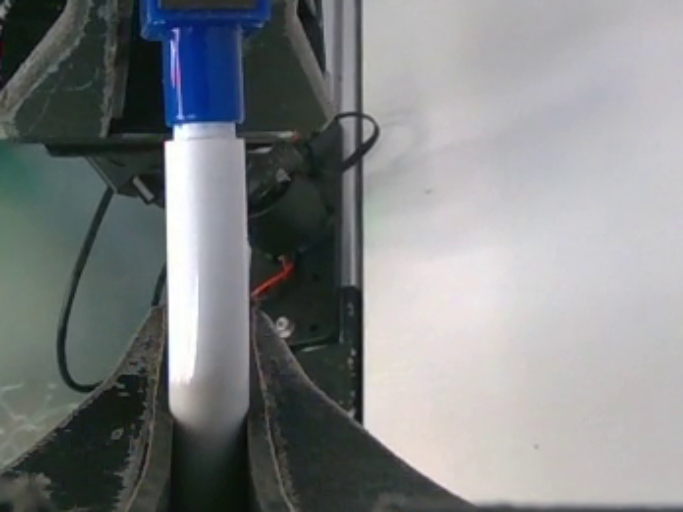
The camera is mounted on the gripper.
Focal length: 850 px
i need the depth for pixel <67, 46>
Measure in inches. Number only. 4.7
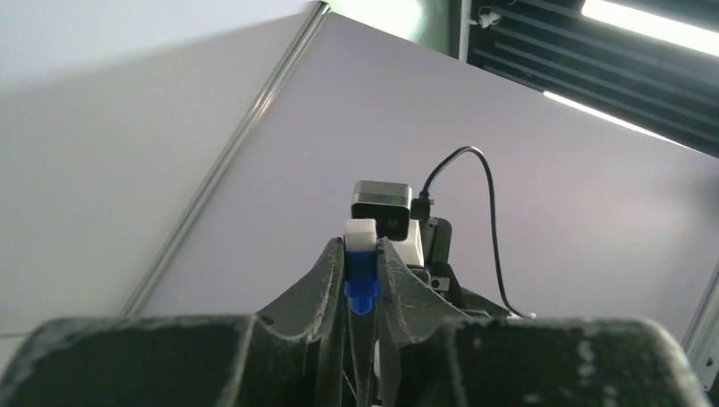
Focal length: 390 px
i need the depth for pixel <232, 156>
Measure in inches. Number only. 37.8
